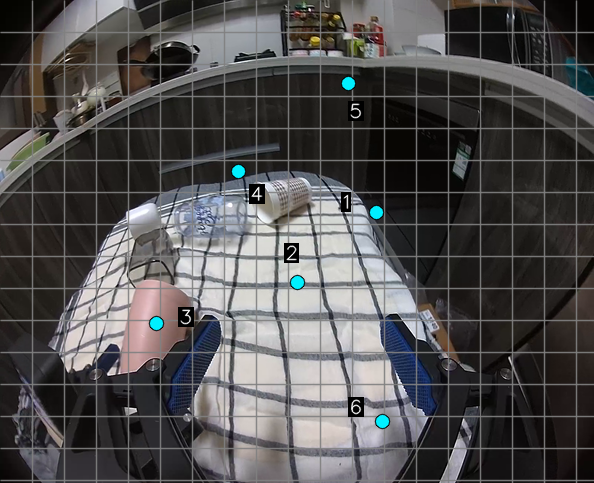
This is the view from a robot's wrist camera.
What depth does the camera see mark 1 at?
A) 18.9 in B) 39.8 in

B

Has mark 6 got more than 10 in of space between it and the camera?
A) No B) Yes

A

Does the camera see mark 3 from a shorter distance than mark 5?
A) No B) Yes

B

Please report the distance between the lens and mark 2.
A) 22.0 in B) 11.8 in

B

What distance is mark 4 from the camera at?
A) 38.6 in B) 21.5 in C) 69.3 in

A

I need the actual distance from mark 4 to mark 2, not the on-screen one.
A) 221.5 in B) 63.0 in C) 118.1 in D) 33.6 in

D

